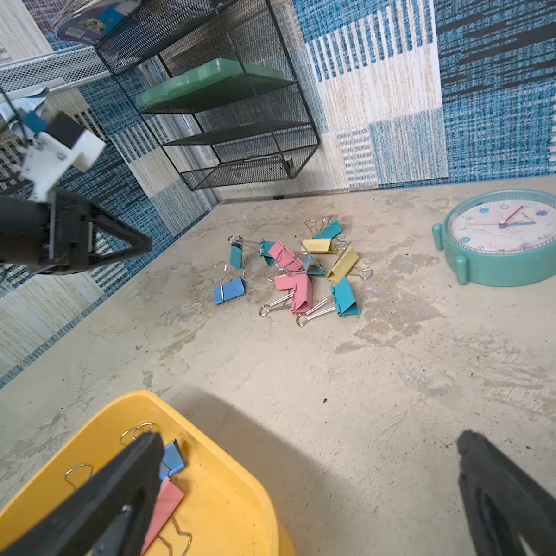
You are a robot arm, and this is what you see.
- Which lateral direction decreases the gripper's distance from the yellow clip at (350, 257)?
= right
- Determine whether the round teal clock lies to the left or right of the gripper fingers in image coordinates.
= right
